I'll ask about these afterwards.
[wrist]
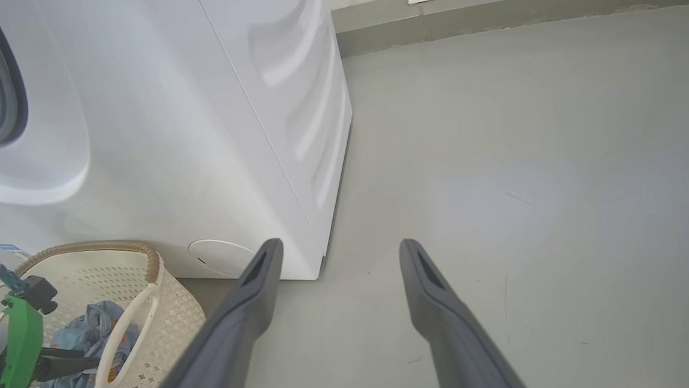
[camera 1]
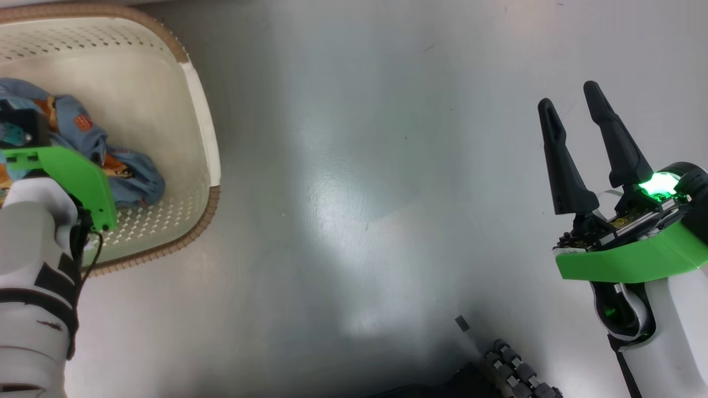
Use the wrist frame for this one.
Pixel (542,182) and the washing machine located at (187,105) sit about 43 centimeters from each other.
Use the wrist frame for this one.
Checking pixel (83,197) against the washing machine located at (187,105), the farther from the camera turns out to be pixel (83,197).
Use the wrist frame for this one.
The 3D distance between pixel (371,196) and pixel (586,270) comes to 27 centimeters.
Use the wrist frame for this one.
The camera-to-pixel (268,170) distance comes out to 27 centimeters.
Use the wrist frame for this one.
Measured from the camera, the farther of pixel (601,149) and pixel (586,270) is pixel (601,149).
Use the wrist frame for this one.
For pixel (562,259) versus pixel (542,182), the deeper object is pixel (542,182).
